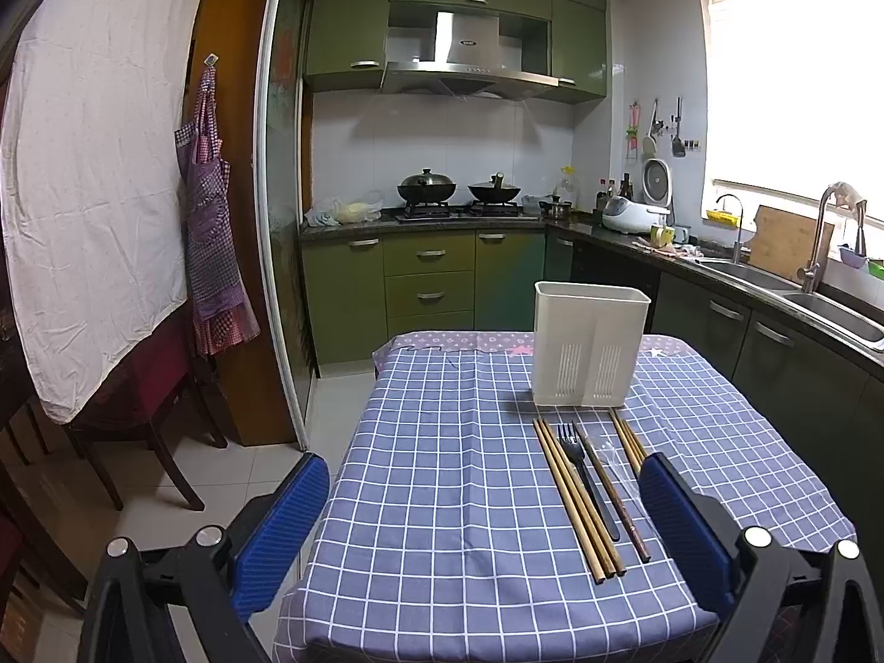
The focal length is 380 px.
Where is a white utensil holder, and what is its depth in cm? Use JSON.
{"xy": [586, 326], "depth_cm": 45.5}
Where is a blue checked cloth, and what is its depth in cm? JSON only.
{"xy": [447, 569], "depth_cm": 28.1}
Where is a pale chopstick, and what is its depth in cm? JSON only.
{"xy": [542, 437], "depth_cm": 44.8}
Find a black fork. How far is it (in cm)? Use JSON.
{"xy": [573, 448], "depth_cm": 42.9}
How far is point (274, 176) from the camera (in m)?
1.20
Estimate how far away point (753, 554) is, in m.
0.06
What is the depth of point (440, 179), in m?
1.89
